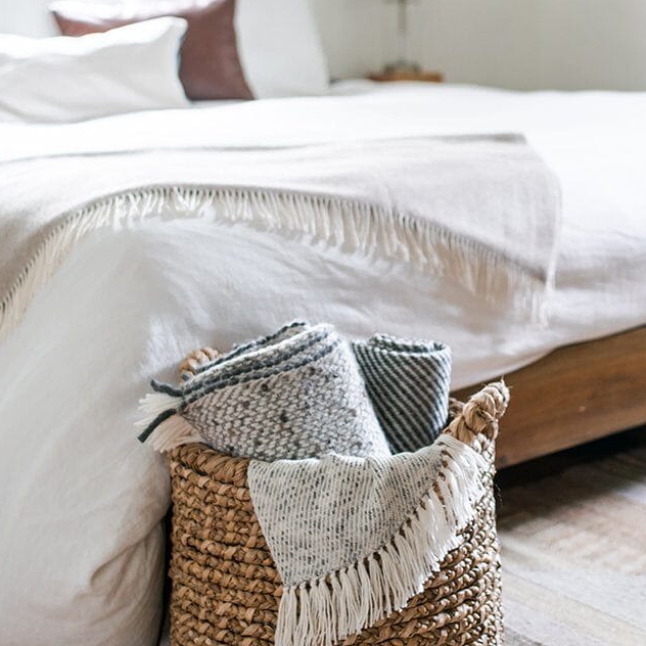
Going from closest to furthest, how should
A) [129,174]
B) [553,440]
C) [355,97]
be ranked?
1. [129,174]
2. [553,440]
3. [355,97]

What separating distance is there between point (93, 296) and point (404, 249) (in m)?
0.45

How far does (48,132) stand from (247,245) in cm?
100

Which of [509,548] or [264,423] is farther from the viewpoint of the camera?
[509,548]

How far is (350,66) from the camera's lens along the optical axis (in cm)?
430

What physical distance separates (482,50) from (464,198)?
296 centimetres

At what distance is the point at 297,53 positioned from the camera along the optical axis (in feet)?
10.8

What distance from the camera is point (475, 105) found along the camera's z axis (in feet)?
9.20

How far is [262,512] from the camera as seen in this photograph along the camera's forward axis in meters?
1.29

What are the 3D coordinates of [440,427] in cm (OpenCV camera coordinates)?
(14, 13, 148)

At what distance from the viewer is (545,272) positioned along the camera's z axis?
183 centimetres

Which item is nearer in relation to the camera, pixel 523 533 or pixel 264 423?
pixel 264 423

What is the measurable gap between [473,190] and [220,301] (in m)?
0.50

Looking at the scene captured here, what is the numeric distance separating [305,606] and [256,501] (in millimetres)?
122

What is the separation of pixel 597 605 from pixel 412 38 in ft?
9.90

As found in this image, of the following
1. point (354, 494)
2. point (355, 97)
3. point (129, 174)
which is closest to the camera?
point (354, 494)

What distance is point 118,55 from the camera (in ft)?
9.17

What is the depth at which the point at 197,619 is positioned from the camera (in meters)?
1.38

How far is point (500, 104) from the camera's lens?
2.85m

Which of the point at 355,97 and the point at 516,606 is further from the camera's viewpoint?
the point at 355,97

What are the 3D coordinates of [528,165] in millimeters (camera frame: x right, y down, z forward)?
(325, -249, 1903)

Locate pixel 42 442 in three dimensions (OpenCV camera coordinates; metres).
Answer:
(-0.33, 0.14, 1.47)

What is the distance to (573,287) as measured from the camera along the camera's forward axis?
6.23 feet
